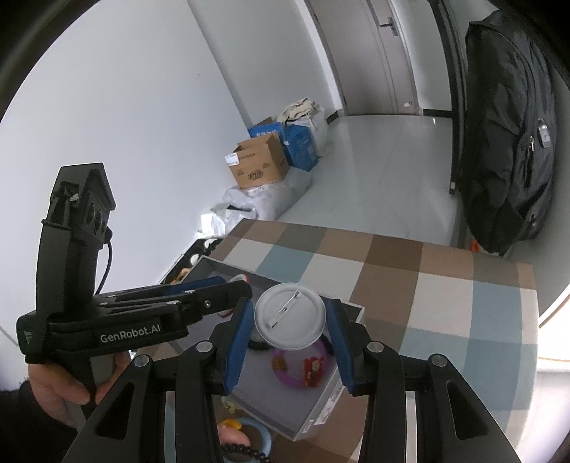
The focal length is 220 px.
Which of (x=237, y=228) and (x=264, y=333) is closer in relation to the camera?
(x=264, y=333)

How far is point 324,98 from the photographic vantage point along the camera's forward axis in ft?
6.135

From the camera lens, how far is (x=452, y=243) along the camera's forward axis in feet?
2.147

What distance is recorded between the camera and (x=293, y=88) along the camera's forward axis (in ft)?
4.829

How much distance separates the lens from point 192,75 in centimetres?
79.3

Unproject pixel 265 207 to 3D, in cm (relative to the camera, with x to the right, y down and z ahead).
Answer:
(-12.0, -19.4, 104.5)

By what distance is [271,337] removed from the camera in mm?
109

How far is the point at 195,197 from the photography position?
1028 mm

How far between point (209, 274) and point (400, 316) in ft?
0.681

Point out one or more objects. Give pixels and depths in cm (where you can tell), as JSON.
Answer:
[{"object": "pink ring", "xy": [299, 367]}, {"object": "light blue ring", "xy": [260, 438]}, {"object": "black bracelet", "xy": [258, 344]}, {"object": "yellow charm", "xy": [230, 424], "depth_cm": 13.4}]

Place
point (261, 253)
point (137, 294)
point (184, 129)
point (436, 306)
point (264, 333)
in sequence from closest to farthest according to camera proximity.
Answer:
1. point (264, 333)
2. point (137, 294)
3. point (436, 306)
4. point (261, 253)
5. point (184, 129)

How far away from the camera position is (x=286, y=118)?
1.223m

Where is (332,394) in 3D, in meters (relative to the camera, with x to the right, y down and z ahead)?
(0.028, 0.098, 0.121)

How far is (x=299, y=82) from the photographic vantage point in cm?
151.2

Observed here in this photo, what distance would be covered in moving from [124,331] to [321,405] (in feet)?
0.379

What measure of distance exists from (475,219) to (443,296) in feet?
0.937

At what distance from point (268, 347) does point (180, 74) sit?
122.9cm

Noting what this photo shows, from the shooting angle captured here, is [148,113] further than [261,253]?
Yes
